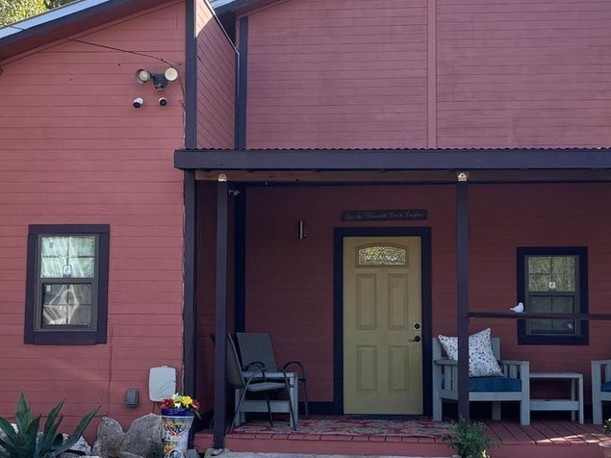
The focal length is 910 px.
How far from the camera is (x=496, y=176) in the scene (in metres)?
8.92

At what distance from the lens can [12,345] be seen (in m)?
8.03

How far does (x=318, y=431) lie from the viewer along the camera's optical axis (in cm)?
802

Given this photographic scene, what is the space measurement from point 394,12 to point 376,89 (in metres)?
0.84

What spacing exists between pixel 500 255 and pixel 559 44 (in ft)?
7.52

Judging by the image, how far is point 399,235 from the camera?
972 cm

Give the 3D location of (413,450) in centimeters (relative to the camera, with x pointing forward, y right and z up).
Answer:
(755, 90, -185)

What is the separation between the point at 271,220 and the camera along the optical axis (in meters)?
9.95

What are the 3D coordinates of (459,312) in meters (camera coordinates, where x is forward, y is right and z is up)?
(7.48, 1.27, -0.69)

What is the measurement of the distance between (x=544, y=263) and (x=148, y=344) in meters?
4.31

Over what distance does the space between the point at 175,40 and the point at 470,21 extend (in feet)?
10.8

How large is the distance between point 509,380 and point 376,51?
367 cm

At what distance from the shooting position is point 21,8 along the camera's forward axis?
1279 centimetres

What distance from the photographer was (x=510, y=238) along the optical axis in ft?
31.5

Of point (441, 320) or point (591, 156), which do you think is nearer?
point (591, 156)

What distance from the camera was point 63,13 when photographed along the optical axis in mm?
7974

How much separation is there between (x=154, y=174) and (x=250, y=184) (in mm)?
1887

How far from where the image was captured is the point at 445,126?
9.45m

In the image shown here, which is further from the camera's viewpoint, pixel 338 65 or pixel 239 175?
pixel 338 65

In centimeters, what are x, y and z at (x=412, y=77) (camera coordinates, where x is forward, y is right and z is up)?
(954, 113, 159)
